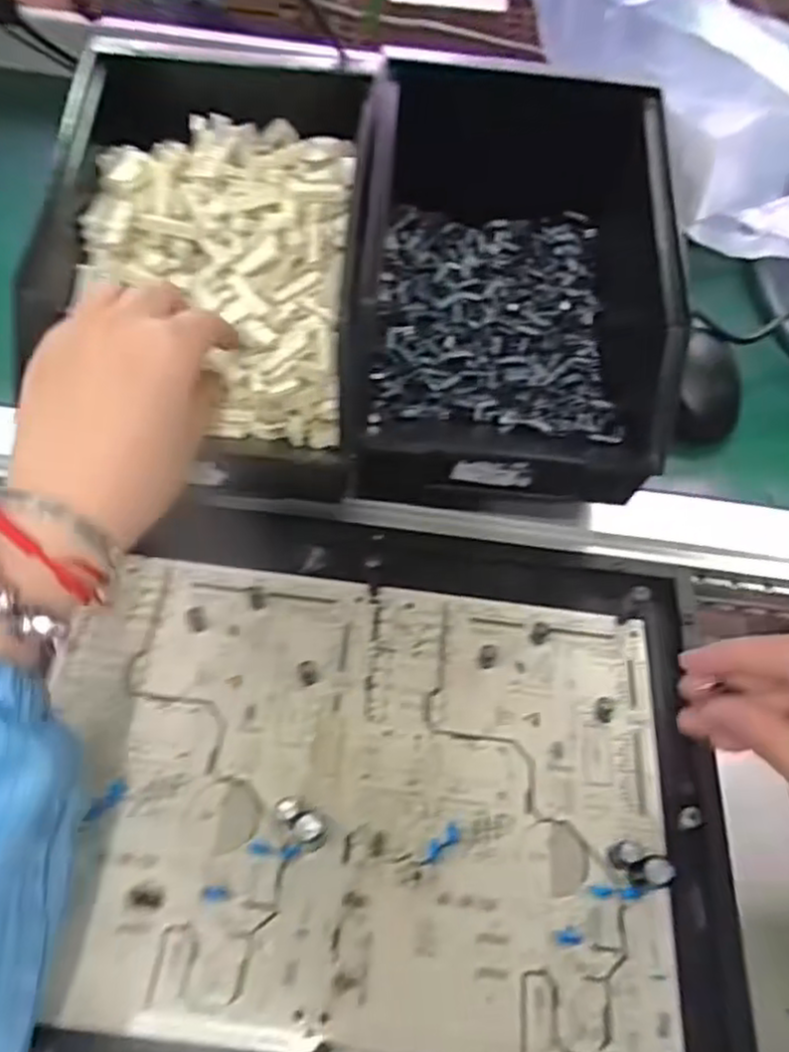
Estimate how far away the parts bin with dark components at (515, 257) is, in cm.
39.9
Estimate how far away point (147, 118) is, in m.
0.325
